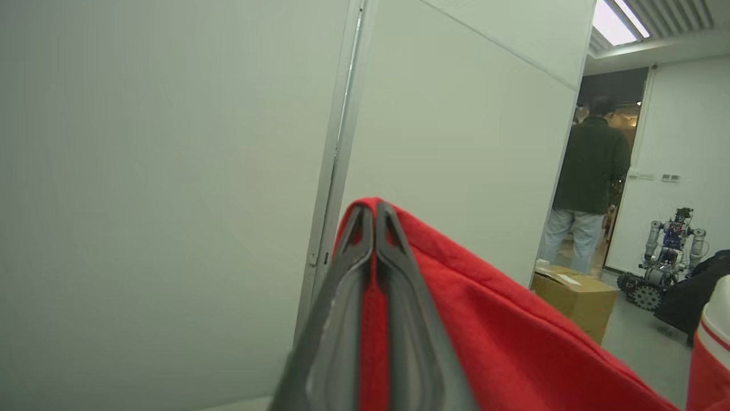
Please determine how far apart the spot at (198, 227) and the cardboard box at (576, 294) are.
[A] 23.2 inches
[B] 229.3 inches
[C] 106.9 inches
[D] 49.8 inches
D

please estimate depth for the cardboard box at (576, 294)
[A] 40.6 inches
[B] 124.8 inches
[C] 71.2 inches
A

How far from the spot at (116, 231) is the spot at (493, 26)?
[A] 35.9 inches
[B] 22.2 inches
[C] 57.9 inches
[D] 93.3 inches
A

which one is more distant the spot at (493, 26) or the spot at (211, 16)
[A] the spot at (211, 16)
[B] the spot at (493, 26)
B

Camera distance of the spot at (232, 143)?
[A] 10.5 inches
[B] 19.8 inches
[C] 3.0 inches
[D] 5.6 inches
B

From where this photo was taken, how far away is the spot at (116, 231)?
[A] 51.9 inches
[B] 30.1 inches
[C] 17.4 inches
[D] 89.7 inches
C

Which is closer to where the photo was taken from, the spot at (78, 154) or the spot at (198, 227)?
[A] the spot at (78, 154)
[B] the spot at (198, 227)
A

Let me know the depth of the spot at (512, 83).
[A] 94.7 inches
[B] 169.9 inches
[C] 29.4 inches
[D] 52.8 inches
C

